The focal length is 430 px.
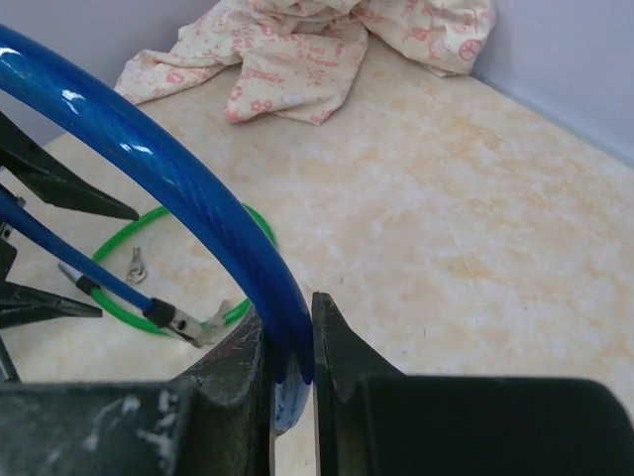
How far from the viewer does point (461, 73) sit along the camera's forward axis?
0.62 metres

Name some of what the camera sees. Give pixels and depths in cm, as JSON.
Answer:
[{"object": "metal plug", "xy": [181, 321], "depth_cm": 39.5}]

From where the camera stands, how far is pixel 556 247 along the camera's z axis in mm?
485

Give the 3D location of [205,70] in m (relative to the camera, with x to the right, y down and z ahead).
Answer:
(-0.175, -0.261, 0.669)

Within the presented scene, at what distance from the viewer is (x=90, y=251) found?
0.54 m

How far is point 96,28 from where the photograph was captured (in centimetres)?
63.5

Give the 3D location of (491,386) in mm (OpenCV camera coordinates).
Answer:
(14, 12, 34)

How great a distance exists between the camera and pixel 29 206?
0.58 meters

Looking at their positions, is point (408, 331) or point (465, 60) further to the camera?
point (465, 60)

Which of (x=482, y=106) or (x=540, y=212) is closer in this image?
(x=540, y=212)

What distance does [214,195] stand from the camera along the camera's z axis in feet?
0.29

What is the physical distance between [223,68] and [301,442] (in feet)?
1.84

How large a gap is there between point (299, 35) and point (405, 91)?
0.19 meters

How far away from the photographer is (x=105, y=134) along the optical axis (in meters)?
0.08

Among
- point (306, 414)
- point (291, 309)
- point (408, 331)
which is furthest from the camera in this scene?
point (408, 331)

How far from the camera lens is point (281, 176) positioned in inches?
22.48

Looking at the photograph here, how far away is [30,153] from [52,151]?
0.42 m

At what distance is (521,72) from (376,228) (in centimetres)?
31.9
